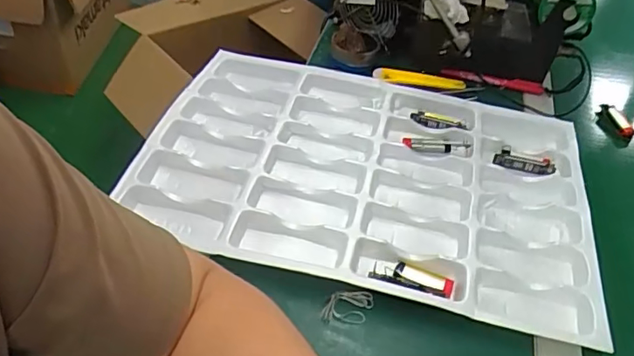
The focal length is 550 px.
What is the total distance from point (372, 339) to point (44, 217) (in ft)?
0.964

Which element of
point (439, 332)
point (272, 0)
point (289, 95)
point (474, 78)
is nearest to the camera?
point (439, 332)

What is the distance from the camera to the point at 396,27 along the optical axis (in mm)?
789

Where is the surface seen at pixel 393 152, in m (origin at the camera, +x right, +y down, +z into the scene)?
(0.086, -0.029, 0.616)

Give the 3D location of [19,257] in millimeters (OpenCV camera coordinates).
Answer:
(-132, 35, 251)

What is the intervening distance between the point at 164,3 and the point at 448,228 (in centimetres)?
144.9

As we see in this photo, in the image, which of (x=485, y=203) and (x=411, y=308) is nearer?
(x=411, y=308)

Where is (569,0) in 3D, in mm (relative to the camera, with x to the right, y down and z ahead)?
(322, -226, 685)

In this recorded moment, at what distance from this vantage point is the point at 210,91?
681mm

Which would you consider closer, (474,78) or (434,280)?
(434,280)

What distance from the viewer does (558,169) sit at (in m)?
0.617

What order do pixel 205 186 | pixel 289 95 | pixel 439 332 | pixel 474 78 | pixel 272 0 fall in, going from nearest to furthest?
pixel 439 332 → pixel 205 186 → pixel 289 95 → pixel 474 78 → pixel 272 0

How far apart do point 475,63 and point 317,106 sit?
0.239 meters

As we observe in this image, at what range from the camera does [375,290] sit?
478 millimetres

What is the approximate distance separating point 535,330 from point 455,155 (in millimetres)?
224

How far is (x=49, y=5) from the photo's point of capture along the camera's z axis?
176.1 cm

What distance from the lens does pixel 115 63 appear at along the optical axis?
4.893ft

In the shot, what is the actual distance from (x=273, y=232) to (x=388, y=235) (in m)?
0.115

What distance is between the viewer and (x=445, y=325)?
467mm

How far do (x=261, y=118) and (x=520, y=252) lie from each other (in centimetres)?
32.3

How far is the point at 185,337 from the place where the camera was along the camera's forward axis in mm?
335

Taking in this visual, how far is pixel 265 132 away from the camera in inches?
25.08

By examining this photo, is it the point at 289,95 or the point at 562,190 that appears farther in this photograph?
the point at 289,95
